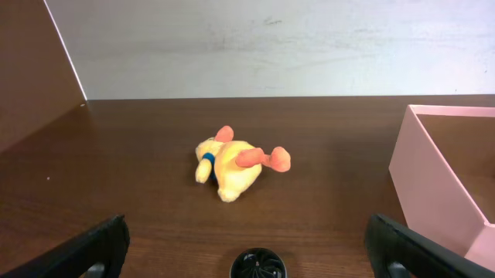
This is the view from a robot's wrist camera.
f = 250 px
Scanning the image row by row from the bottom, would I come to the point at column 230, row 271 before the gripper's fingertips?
Yes.
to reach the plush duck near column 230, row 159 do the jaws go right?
No.
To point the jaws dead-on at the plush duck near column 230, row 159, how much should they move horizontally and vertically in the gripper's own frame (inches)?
1 in left and 4 in down.
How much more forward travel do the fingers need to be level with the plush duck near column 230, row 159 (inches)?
8 in.
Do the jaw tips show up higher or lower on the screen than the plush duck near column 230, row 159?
Lower.
